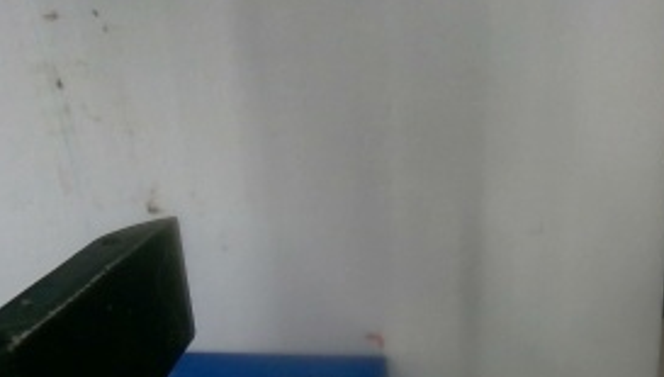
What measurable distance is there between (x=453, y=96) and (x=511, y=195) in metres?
0.054

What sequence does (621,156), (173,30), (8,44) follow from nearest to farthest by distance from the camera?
(621,156) → (173,30) → (8,44)

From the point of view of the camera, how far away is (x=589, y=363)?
254 millimetres

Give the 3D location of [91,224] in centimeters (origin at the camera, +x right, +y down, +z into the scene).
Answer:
(-12.9, 2.0, 30.2)

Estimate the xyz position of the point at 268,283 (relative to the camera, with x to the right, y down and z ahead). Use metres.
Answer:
(-0.033, 0.051, 0.285)

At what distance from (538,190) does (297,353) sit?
15.6 cm

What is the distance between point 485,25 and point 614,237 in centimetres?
11.5

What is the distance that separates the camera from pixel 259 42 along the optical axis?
10.03 inches

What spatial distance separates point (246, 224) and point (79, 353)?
0.698 feet

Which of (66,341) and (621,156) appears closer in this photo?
(66,341)

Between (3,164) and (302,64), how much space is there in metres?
0.176

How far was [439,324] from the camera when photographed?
0.268 meters

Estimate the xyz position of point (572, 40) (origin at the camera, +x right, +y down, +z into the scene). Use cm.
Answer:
(10.4, -6.4, 22.1)

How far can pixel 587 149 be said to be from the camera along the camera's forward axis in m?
0.230

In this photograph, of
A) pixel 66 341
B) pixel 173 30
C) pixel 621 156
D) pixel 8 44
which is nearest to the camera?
pixel 66 341

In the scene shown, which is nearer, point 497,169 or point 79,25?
point 497,169

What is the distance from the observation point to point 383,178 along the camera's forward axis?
25.6cm

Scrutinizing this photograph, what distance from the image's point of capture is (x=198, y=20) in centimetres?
25.9

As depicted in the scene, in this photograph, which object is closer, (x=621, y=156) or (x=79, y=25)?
(x=621, y=156)

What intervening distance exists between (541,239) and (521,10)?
10.5 cm

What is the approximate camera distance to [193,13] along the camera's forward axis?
259 millimetres

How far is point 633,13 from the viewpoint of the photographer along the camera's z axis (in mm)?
213

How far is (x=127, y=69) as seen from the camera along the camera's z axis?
0.898ft
